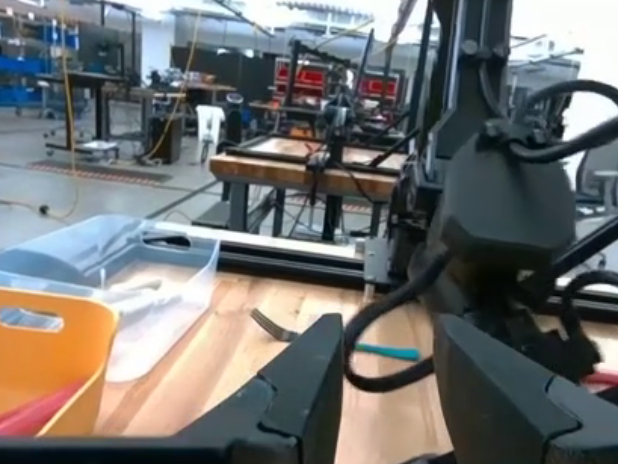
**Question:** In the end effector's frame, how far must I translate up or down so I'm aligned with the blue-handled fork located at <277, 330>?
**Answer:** 19.0 centimetres down

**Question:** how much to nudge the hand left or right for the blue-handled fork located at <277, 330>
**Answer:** 8.5 centimetres left

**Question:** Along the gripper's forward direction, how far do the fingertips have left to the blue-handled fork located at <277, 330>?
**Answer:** 34.5 centimetres

